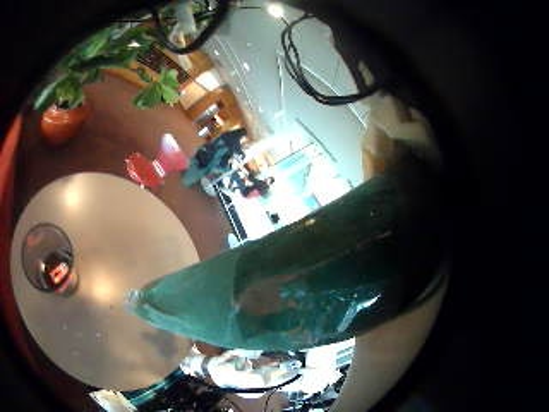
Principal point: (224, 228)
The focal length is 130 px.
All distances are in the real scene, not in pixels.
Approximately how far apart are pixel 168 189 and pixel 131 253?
1.790m

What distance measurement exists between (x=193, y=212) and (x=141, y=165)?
4.253 ft

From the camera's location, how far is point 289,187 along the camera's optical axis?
136.40 inches

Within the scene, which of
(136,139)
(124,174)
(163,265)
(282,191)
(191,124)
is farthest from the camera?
(191,124)

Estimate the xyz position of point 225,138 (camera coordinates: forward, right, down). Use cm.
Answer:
(207.9, 3.1, -168.4)

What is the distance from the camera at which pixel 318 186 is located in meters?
3.136

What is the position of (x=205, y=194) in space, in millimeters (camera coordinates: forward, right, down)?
(3037, -459, -822)

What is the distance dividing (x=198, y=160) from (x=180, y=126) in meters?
2.962

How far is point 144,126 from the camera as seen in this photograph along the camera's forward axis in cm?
200.3

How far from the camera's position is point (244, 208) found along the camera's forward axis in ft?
11.157

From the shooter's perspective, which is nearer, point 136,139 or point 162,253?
point 162,253

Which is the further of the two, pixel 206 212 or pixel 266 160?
pixel 266 160

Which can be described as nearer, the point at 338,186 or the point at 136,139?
the point at 136,139

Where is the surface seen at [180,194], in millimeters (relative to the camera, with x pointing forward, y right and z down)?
(2221, -779, -615)

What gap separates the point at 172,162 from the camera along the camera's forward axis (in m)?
1.233

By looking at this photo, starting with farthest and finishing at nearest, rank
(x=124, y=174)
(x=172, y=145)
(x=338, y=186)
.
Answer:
(x=338, y=186) → (x=124, y=174) → (x=172, y=145)

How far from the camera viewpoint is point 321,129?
6.163ft

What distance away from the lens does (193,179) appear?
92.72 inches

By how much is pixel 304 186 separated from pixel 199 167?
300.6 centimetres

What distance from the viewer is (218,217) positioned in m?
3.102

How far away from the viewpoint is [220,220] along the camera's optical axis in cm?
308.1

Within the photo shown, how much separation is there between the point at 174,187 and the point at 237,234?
2.146 meters

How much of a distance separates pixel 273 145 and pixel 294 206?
2.419 metres
